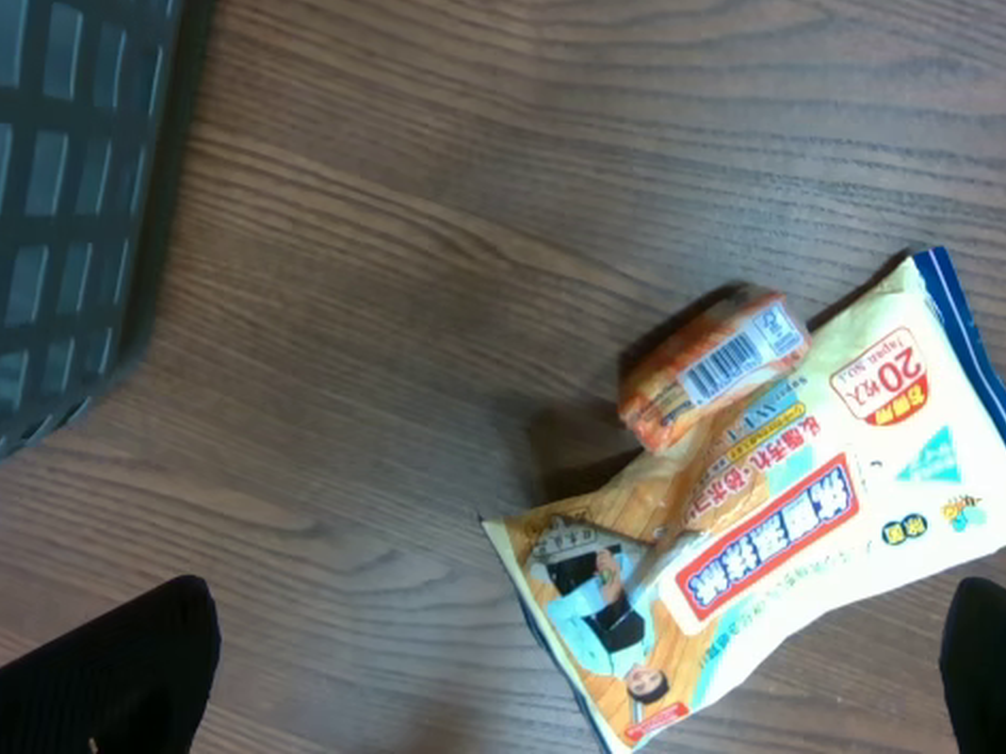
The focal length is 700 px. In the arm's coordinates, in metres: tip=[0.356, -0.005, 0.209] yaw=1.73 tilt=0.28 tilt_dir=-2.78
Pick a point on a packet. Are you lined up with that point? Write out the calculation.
Packet: pixel (851, 478)
Where the gripper would land: (594, 362)
Error right in the image ≈ 0.106 m
Error up in the image ≈ -0.040 m
Image right, in the arm's axes = (cos(yaw), sin(yaw)) = (cos(1.73), sin(1.73)) = (-0.159, 0.987)
Image up, in the arm's axes = (-sin(yaw), cos(yaw)) = (-0.987, -0.159)
Move = error right · image right + error up · image up = 0.106 · (-0.159, 0.987) + (-0.040) · (-0.987, -0.159) = (0.023, 0.111) m
New position = tip + move = (0.356, -0.005) + (0.023, 0.111) = (0.379, 0.106) m
Length of the move = √(0.023² + 0.111²) = 0.113 m
Lined up (within 0.02 m)? 0.113 ≥ 0.02, so no
